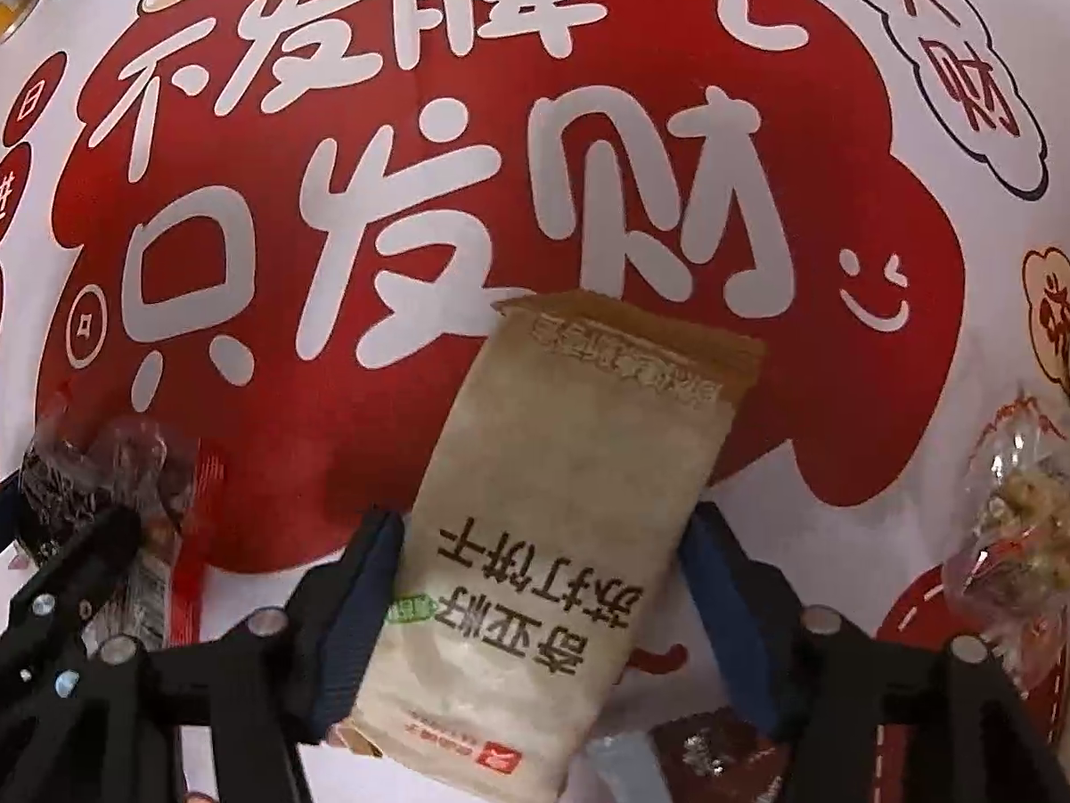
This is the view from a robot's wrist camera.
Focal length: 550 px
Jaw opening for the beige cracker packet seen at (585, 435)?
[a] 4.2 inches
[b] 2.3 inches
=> b
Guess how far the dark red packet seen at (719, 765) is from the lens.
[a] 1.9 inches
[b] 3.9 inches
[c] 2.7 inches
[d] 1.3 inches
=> b
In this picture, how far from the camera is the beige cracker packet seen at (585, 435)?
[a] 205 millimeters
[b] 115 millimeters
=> b
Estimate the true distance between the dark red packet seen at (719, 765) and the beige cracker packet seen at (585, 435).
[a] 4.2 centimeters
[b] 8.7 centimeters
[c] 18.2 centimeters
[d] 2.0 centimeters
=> b
